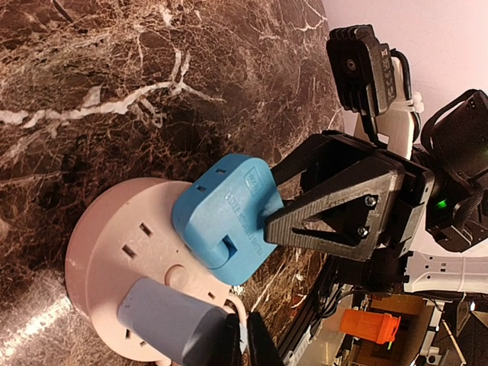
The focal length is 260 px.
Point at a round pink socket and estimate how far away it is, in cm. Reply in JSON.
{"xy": [114, 252], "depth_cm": 9.8}
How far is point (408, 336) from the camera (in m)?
3.24
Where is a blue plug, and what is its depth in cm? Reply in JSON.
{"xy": [225, 217], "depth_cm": 12.5}
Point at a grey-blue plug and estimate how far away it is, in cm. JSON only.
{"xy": [171, 320], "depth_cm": 8.5}
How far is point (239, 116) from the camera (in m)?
0.21
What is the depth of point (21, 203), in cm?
8.7
